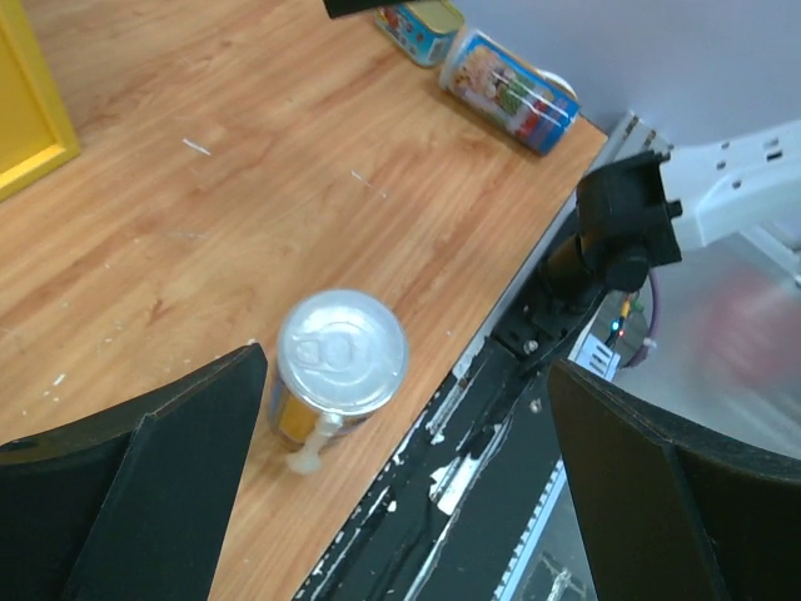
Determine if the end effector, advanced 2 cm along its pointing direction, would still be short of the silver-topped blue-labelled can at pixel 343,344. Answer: yes
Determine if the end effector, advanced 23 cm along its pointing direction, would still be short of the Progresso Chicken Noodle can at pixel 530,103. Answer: yes
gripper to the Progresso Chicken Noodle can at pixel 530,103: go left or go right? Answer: right
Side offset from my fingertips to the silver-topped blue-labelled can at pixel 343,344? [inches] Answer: left by 1.3 in
